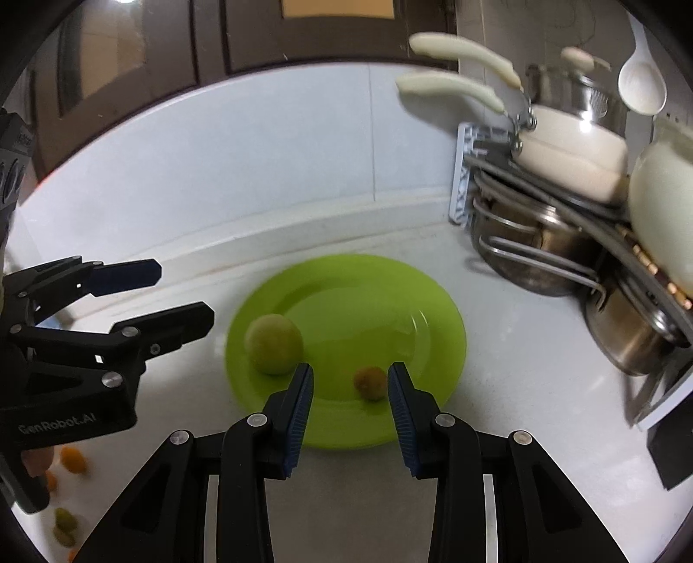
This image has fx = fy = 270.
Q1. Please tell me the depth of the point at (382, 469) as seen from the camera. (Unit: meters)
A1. 0.163 meters.

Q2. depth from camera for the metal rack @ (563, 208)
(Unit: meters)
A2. Roughly 0.189 meters from the viewpoint.

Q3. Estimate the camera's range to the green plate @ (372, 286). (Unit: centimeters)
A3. Roughly 29.5 centimeters.

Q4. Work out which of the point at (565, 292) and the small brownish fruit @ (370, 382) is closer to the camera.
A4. That would be the small brownish fruit @ (370, 382).

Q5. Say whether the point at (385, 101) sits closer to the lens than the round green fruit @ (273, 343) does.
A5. no

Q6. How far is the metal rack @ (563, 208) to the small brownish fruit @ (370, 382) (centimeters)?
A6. Estimated: 24.4 centimeters.

